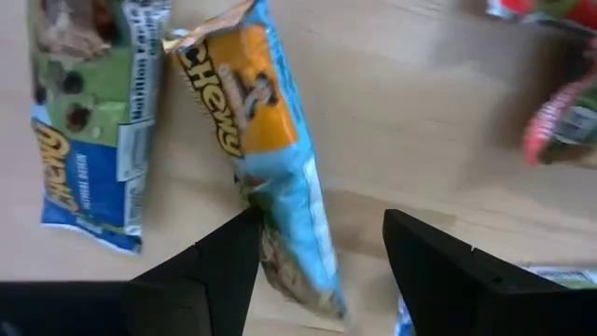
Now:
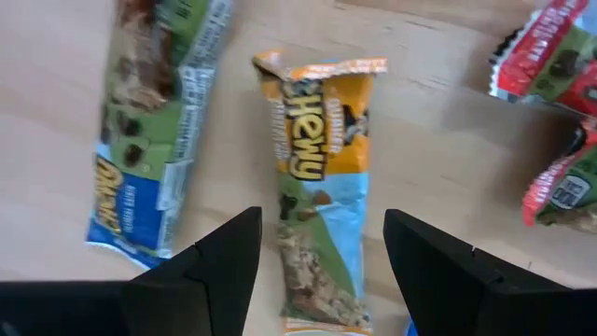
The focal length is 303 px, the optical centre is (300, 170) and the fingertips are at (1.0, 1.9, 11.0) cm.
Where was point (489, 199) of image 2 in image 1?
[485, 141]
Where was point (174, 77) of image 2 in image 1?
[117, 15]
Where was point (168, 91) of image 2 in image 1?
[112, 35]
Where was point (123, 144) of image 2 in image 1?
[63, 103]
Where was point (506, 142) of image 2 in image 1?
[504, 74]
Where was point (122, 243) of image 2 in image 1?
[84, 222]
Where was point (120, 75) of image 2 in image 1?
[44, 11]
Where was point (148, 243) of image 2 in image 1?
[113, 220]
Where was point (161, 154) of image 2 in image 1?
[113, 114]
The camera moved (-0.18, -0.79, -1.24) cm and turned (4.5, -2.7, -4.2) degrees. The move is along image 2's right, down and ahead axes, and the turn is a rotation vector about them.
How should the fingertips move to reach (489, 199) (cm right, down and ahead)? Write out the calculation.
In image 1: (485, 141)
Lens distortion: small
Corrected for the turn = (485, 141) rotated by (-4.5, 2.7, 4.2) degrees = (505, 179)
Shift in y = 179 - 199 = -20 px
Pixels from centre = 179 - 170 = 9 px
Depth = (focal length * move down - pixels from centre * move ahead) / shift = (303 * (-0.79) - 9 * (-1.24)) / (-20) = (-239.37 - (-11.16)) / (-20) = -228.21 / (-20) = 11.4 cm
Right of the camera = (x - centre x) * depth / focal length = (489 - 300) * 11.4 / 303 = 7.1 cm
Down from the camera = (y - centre y) * depth / focal length = (199 - 170) * 11.4 / 303 = 1.1 cm
Offset = (right, down, depth) - fingertips = (7.1, 1.1, 11.4) - (1.0, 1.9, 11.0) = (6.1, -0.8, 0.4) cm
Between the fingers? no
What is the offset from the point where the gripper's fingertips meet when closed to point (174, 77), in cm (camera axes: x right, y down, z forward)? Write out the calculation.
In image 1: (117, 15)
Lens distortion: small
Corrected for the turn = (117, 15) rotated by (-4.5, 2.7, 4.2) degrees = (152, 36)
Shift in y = 36 - 77 = -41 px
Pixels from centre = 36 - 170 = -134 px
Depth = (focal length * move down - pixels from centre * move ahead) / shift = (303 * (-0.79) - (-134) * (-1.24)) / (-41) = (-239.37 - 166.16) / (-41) = -405.53 / (-41) = 9.9 cm
Right of the camera = (x - centre x) * depth / focal length = (174 - 300) * 9.9 / 303 = -4.1 cm
Down from the camera = (y - centre y) * depth / focal length = (77 - 170) * 9.9 / 303 = -3.0 cm
Offset = (right, down, depth) - fingertips = (-4.1, -3.0, 9.9) - (1.0, 1.9, 11.0) = (-5.1, -4.9, -1.1) cm
Between the fingers? no
